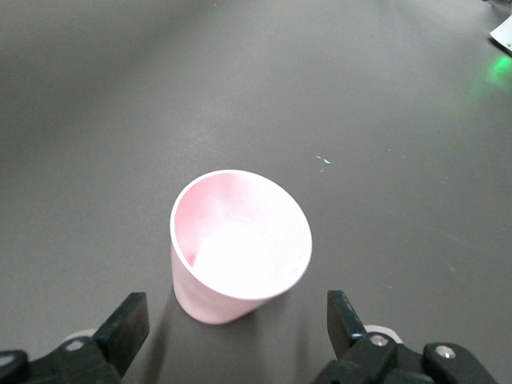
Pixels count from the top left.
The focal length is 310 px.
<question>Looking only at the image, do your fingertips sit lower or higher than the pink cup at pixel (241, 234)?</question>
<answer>lower</answer>
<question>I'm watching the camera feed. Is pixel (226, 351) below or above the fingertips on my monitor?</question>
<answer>below</answer>
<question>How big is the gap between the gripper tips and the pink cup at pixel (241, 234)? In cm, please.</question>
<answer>6.2 cm</answer>
